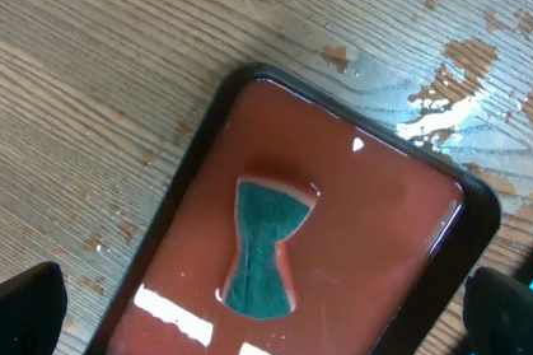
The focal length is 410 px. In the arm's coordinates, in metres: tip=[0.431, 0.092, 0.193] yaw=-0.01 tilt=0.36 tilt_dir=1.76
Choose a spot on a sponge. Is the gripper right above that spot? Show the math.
Sponge: pixel (274, 204)
Where the gripper would land: (286, 160)
Offset right in the image ≈ -0.007 m
Offset up in the image ≈ -0.024 m
Image right, in the arm's axes = (cos(yaw), sin(yaw)) = (cos(-0.01), sin(-0.01)) = (1.000, -0.010)
Image up, in the arm's axes = (-sin(yaw), cos(yaw)) = (0.010, 1.000)
Move = offset right × image right + offset up × image up = -0.007 × (1.000, -0.010) + (-0.024) × (0.010, 1.000) = (-0.007, -0.024) m
New position = tip + move = (0.431, 0.092) + (-0.007, -0.024) = (0.424, 0.068) m
Distance to move = √((-0.007)² + (-0.024)²) = 0.025 m
Lined up (within 0.02 m)? 0.025 ≥ 0.02, so no
